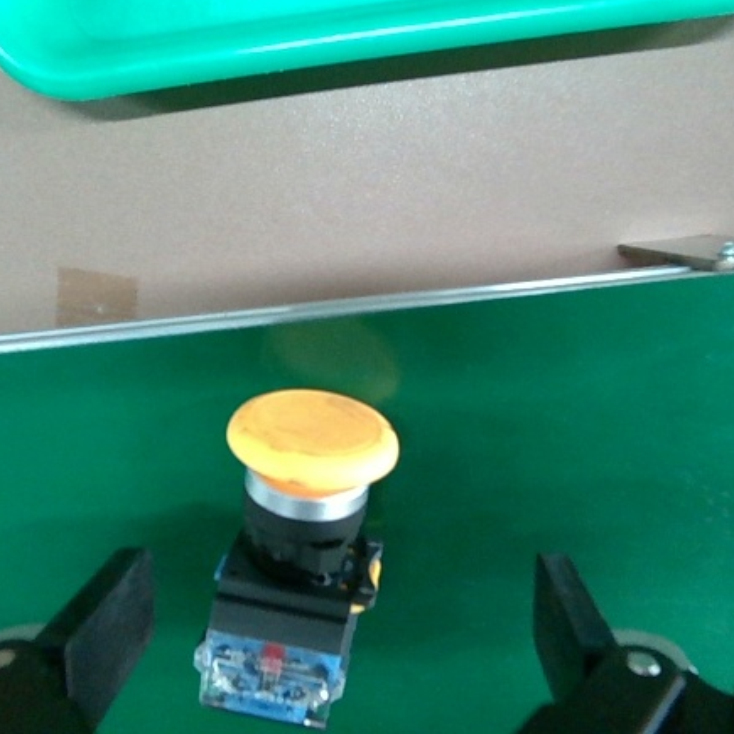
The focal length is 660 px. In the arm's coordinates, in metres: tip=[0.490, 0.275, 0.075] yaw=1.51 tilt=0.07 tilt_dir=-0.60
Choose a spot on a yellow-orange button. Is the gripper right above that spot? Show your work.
Yellow-orange button: at (299, 550)
Where the gripper would land: (349, 569)
Offset right in the picture ≈ -0.009 m
Offset up in the picture ≈ 0.013 m
Picture right, in the arm's axes = (cos(yaw), sin(yaw)) = (cos(1.51), sin(1.51)) = (0.061, 0.998)
Picture up, in the arm's axes = (-sin(yaw), cos(yaw)) = (-0.998, 0.061)
Move = offset right × picture right + offset up × picture up = -0.009 × (0.061, 0.998) + 0.013 × (-0.998, 0.061) = (-0.014, -0.008) m
Goal = tip + move = (0.490, 0.275) + (-0.014, -0.008) = (0.476, 0.267) m
Distance to move = √((-0.014)² + (-0.008)²) = 0.016 m
Lined up (within 0.02 m)? 0.016 < 0.02, so yes
